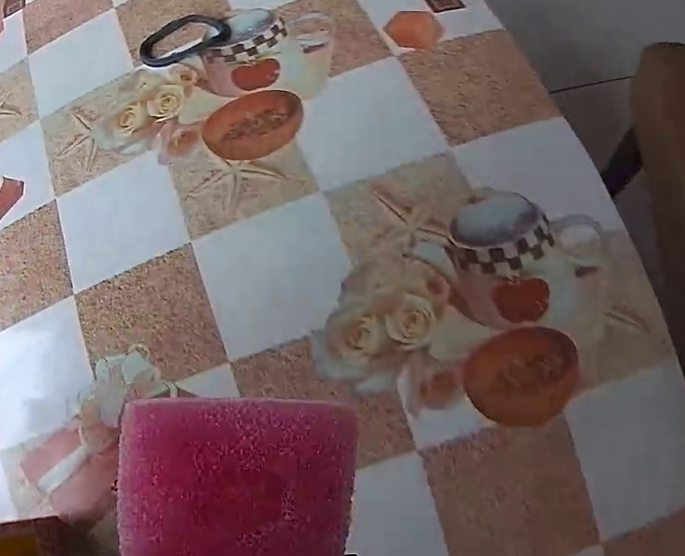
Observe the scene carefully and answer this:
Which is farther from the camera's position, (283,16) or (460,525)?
(283,16)

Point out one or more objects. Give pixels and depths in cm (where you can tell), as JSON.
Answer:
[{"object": "table", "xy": [315, 178], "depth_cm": 27.3}, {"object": "black hair tie", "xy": [185, 39]}]

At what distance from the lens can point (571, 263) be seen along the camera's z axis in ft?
0.814

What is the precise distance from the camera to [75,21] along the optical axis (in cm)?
33.1

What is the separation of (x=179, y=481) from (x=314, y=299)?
16.1cm

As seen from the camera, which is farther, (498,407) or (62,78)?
(62,78)

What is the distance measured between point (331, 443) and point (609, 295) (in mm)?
191

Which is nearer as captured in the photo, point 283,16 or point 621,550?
point 621,550

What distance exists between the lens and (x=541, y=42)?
967 millimetres

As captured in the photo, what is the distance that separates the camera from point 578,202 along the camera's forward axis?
25.6cm

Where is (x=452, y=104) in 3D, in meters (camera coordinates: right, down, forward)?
(0.057, -0.089, 0.278)

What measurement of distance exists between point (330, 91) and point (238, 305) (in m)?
0.122

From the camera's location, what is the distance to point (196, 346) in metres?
0.253

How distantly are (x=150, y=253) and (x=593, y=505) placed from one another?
0.766 feet

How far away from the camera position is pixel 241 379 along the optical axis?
0.246 meters

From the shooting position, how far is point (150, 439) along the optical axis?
9.8 cm

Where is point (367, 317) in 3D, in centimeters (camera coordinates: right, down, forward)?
(1.1, 1.7, 25.0)

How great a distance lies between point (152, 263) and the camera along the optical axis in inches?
10.52
